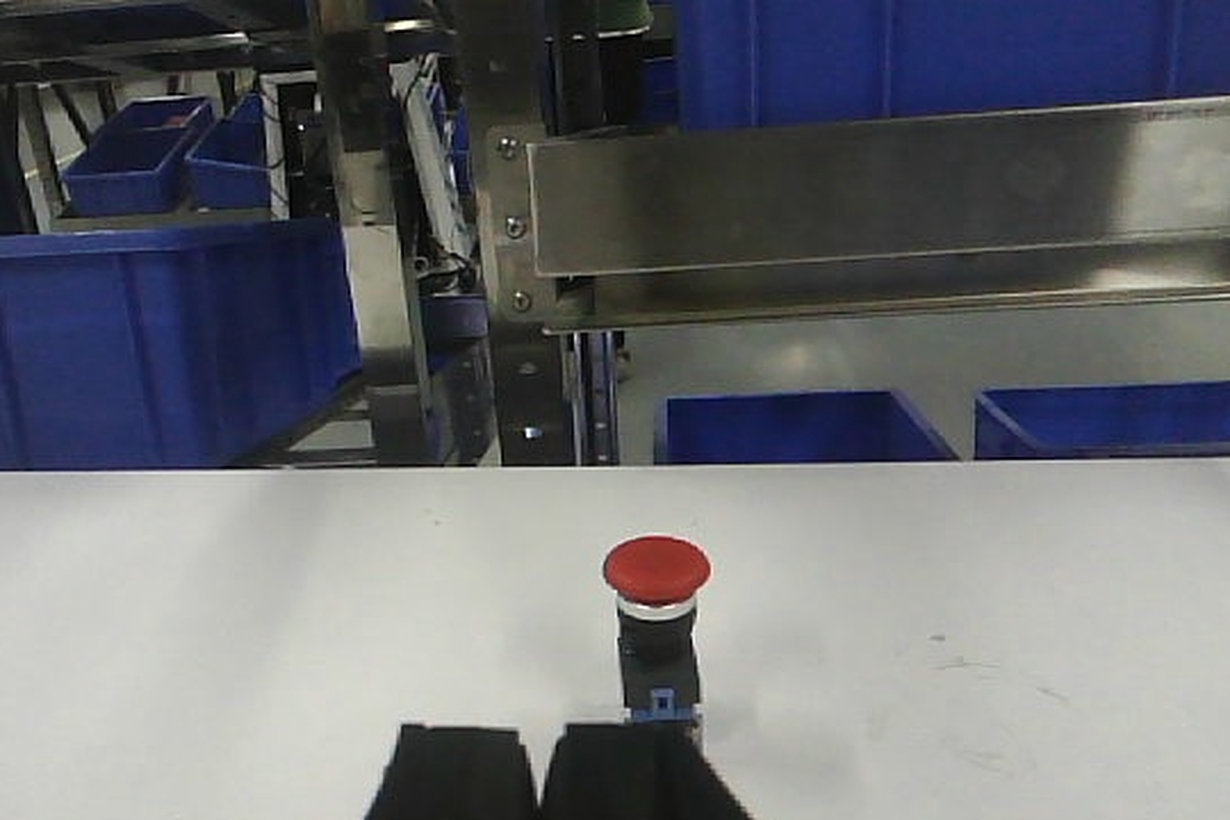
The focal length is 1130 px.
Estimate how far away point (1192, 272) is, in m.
0.593
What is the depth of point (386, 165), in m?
0.702
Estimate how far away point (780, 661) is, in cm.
46.7
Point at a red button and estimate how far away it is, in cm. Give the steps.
Location: (648, 568)
Endpoints: (604, 570), (709, 570)
Size in pixels = 709 − 604 = 105 px
Physical size ≈ 3.7 cm
Distance = focal length × physical size / size in pixels = 1130 × 3.7 / 105 = 39.8 cm
